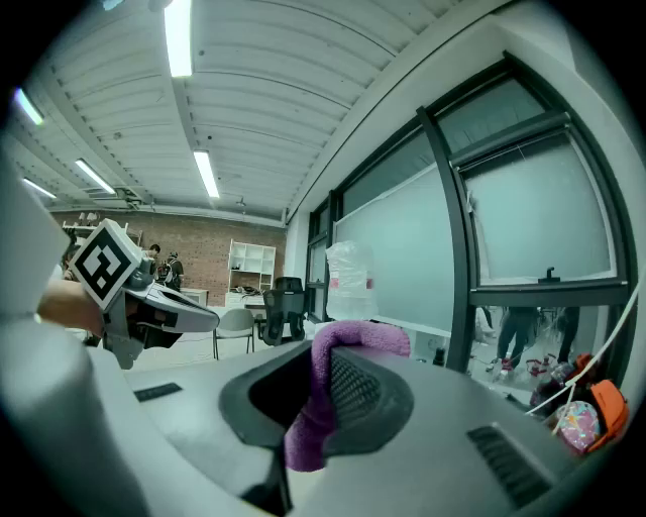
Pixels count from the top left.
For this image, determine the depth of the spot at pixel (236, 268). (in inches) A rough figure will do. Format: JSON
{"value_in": 126}

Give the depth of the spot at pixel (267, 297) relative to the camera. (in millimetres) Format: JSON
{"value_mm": 1506}

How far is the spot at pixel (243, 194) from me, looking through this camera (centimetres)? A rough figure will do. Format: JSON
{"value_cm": 291}

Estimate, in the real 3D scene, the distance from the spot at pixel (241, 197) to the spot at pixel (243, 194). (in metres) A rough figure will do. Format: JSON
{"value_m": 0.14}

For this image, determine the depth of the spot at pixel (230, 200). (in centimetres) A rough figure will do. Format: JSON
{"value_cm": 304}

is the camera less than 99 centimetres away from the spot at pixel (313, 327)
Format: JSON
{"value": false}

